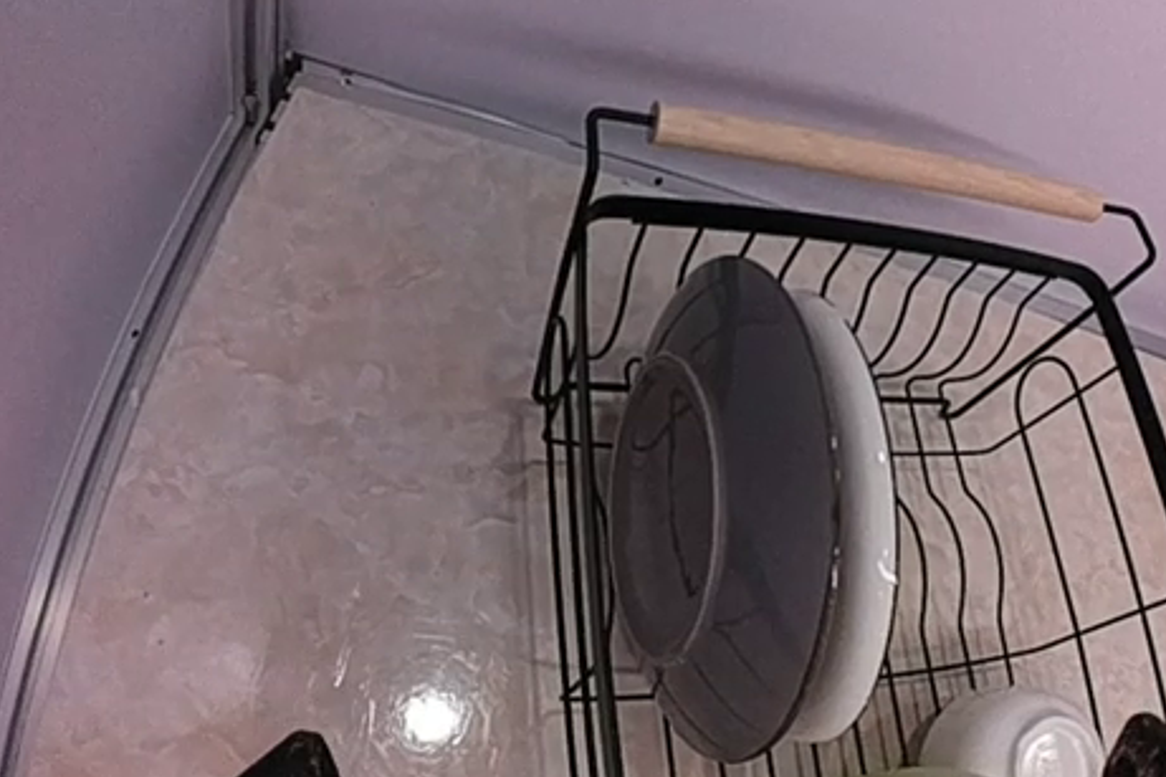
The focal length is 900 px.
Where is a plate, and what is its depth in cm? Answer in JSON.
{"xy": [868, 555], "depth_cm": 30.0}
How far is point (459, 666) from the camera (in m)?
0.402
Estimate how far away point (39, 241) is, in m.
0.317
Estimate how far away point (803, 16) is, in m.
0.508
